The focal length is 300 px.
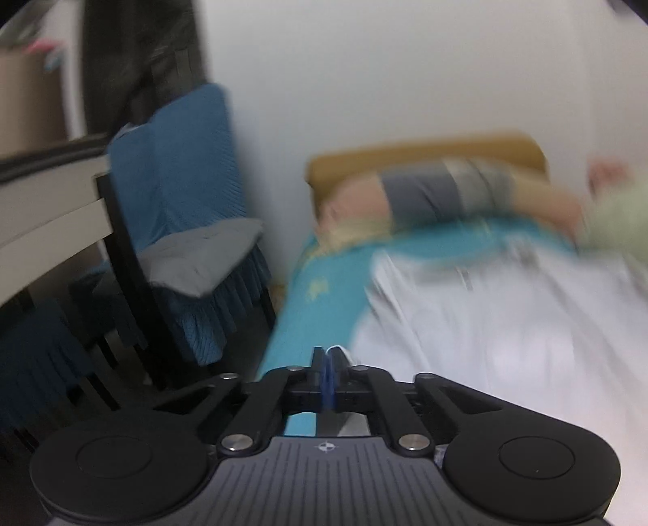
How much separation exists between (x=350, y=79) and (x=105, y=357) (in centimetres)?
142.5

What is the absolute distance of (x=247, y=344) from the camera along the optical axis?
98.5 cm

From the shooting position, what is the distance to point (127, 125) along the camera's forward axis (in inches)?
36.41

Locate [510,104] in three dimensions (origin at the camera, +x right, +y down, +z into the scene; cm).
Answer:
(64.5, -62.8, 77.4)

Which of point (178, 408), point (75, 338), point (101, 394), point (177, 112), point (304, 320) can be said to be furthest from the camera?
point (177, 112)

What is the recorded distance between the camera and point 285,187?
3.399 ft

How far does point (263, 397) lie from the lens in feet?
0.267

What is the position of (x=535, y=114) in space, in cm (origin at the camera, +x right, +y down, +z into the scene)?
(74.9, -61.0, 76.4)

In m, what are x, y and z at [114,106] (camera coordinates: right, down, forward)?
(-1.049, -0.875, 1.014)

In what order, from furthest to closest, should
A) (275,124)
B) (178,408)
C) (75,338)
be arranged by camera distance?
(275,124), (75,338), (178,408)

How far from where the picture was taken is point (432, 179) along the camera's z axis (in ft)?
1.799

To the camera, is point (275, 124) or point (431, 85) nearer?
point (431, 85)

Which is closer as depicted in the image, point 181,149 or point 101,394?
point 101,394

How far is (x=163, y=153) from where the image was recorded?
0.864m

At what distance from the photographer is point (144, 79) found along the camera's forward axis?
3.167ft

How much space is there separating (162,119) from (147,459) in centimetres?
111.1

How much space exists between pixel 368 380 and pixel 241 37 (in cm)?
121.1

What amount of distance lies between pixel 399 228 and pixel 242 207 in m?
0.516

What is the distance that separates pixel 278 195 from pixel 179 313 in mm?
603

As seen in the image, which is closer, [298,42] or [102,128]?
[298,42]

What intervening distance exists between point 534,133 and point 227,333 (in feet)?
3.934

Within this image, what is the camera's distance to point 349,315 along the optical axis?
334mm

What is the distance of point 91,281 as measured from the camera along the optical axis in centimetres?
73.6
